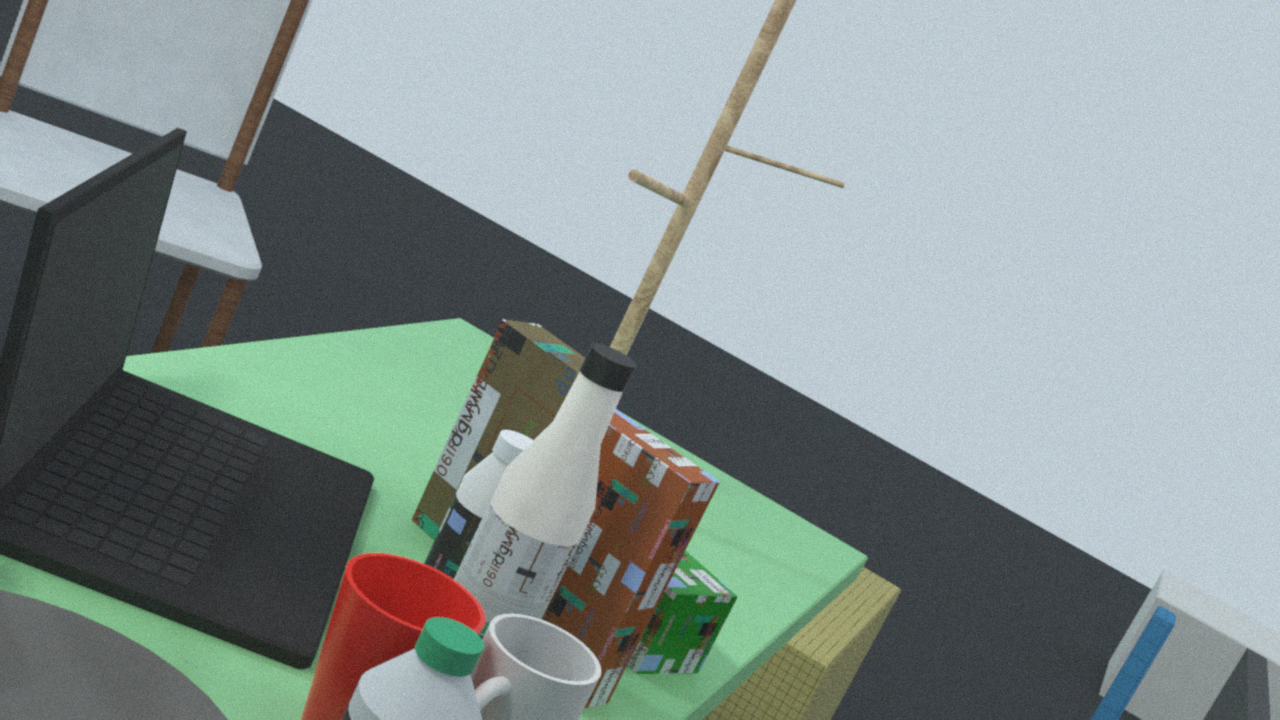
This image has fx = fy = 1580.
As the crow flies, the bottle at x=545, y=497 to the laptop at x=152, y=451 is 30.3 centimeters.
From where the picture was taken, the surface at x=169, y=714 is about 79.5 centimeters away.
The scene depth at the laptop at x=152, y=451 is 106.9 centimeters.
Of the surface at x=60, y=50 and the bottle at x=545, y=497, nearest the camera position is the bottle at x=545, y=497.
The 3D distance between the surface at x=60, y=50 and the surface at x=53, y=439 comes to 173.9 centimeters.
The range from the camera to the surface at x=135, y=209 is 103.9 centimeters.
The vector from the surface at x=169, y=714 to the surface at x=962, y=605 has a length of 343.0 centimeters.
